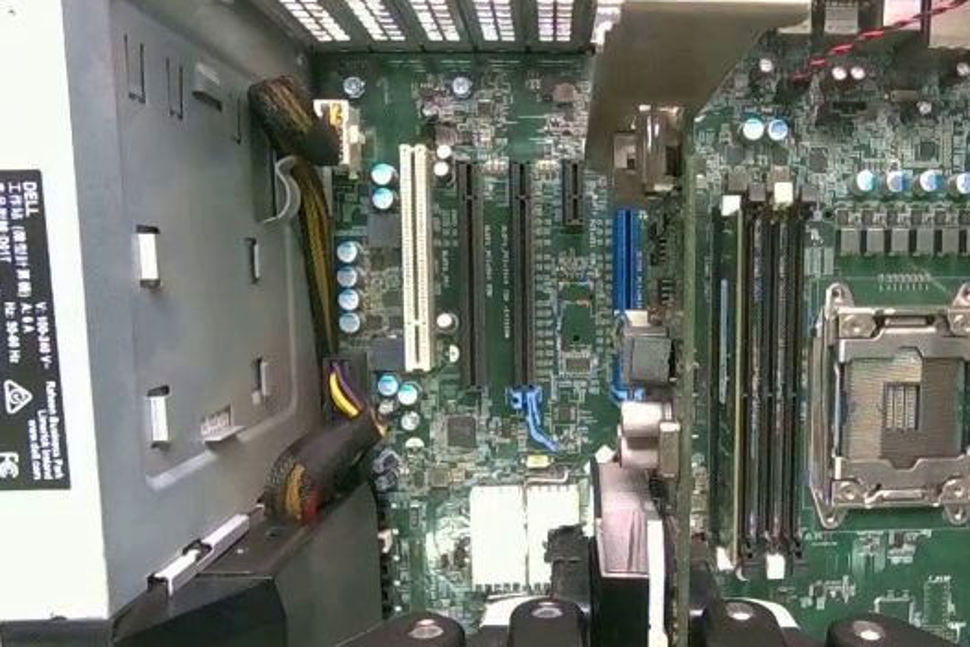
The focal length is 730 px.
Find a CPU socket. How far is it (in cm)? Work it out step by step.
Location: (897, 373)
Edges: (900, 308), (900, 507)
Size in the image = 507 - 308 = 199 px
Real size ≈ 8.4 cm
Distance from the camera = focal length × real size / size in the image = 730 × 8.4 / 199 = 30.8 cm
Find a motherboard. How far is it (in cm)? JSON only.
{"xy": [893, 188], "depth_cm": 28.7}
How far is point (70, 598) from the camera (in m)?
0.150
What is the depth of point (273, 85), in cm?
21.6
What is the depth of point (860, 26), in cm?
28.0
